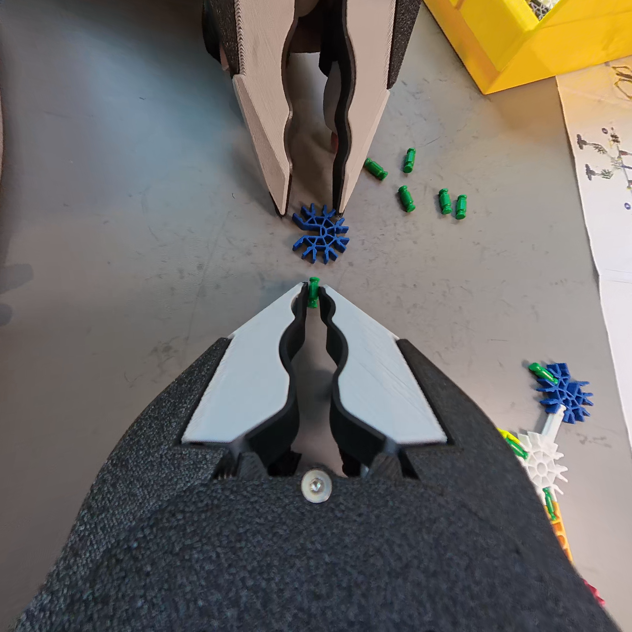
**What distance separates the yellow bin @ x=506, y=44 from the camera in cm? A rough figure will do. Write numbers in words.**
eighteen centimetres

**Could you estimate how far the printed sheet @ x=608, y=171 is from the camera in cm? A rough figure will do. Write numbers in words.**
twenty-four centimetres

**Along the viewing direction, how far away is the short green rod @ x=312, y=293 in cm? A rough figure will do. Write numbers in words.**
fifteen centimetres

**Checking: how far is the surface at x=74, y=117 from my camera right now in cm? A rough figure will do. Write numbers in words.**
fifteen centimetres

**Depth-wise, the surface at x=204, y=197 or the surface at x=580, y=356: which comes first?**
the surface at x=204, y=197

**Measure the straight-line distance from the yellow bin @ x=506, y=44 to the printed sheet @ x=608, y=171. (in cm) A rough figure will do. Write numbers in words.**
fifteen centimetres

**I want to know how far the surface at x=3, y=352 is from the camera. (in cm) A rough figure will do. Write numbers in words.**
twelve centimetres

